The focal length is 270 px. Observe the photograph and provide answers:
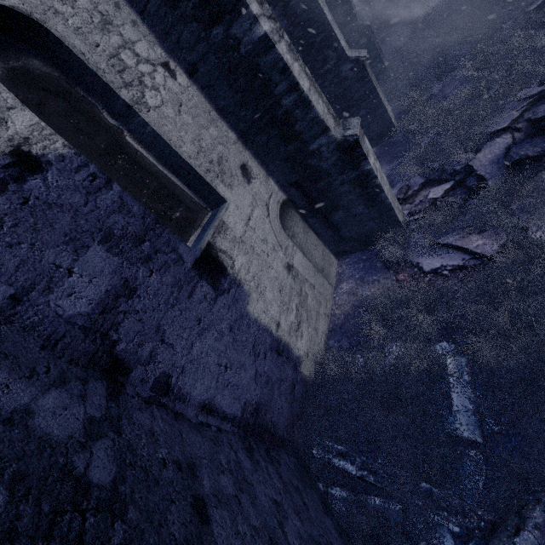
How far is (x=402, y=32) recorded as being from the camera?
13125 millimetres

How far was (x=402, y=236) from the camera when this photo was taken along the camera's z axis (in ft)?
16.4

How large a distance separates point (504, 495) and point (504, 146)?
475 centimetres

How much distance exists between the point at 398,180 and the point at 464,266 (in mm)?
3157

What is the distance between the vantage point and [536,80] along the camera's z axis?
5.14 metres

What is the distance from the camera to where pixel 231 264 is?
355 centimetres

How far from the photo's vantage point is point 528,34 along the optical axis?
19.9 feet

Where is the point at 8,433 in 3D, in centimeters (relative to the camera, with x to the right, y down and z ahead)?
(-126, 77, 131)

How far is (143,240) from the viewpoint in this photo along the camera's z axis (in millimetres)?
2732

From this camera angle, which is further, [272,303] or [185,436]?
[272,303]

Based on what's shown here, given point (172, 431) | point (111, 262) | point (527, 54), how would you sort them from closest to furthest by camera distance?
point (172, 431), point (111, 262), point (527, 54)

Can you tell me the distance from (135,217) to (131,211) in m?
0.07

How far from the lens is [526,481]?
2342 mm

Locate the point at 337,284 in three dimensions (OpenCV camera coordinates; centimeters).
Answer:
(132, 25, 551)

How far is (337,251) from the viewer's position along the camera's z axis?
5.86m

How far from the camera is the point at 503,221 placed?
3.89 m

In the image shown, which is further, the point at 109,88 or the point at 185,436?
the point at 109,88

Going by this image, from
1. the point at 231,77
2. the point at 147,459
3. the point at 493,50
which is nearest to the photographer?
the point at 147,459

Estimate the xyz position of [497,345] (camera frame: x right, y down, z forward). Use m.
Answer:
(2.50, 0.81, 3.03)

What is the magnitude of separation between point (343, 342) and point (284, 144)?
337 centimetres

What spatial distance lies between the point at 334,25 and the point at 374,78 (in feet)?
5.25

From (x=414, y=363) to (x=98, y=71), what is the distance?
4.89m
